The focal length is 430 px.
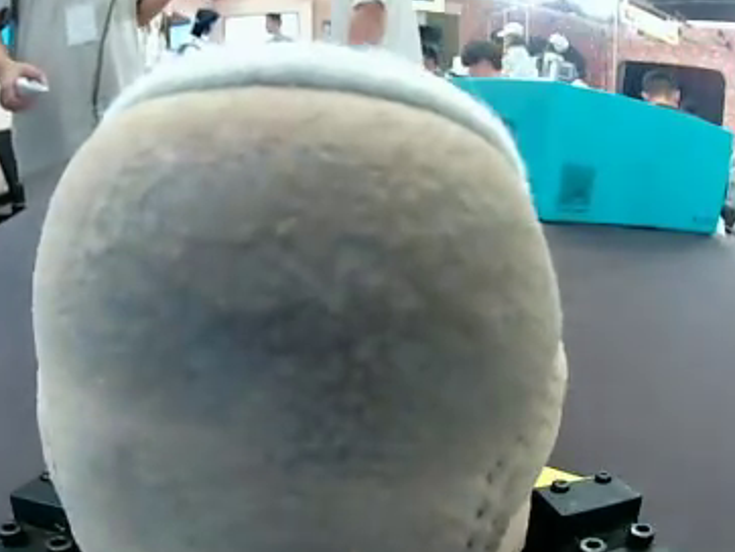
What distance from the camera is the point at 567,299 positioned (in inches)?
10.05

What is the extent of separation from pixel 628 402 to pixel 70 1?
3.702ft

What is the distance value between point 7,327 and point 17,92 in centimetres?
66.4

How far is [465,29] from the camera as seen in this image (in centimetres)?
532.5

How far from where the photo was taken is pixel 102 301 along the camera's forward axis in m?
0.04

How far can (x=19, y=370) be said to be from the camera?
16.5cm

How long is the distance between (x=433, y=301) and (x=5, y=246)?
0.48 metres

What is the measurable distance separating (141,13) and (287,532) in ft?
3.82

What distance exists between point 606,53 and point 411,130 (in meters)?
6.61

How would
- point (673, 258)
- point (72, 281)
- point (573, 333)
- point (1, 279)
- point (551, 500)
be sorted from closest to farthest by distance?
point (72, 281) → point (551, 500) → point (573, 333) → point (1, 279) → point (673, 258)

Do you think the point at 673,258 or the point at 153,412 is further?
the point at 673,258

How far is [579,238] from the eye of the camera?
366 mm

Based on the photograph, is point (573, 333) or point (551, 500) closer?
point (551, 500)

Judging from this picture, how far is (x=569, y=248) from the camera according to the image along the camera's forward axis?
33.9 cm

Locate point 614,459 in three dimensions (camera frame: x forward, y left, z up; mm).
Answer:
(136, -98, -69)

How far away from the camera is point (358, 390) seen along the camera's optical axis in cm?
4.4

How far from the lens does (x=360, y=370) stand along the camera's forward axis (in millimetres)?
44

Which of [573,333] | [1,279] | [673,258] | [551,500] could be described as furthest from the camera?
[673,258]

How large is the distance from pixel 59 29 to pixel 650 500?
44.41 inches

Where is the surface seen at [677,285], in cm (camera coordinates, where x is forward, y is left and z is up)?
(28.5, -25.6, -0.3)

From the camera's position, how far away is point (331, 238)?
0.141 feet

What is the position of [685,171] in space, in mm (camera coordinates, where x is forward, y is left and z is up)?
(388, -373, 126)

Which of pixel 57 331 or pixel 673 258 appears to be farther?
pixel 673 258
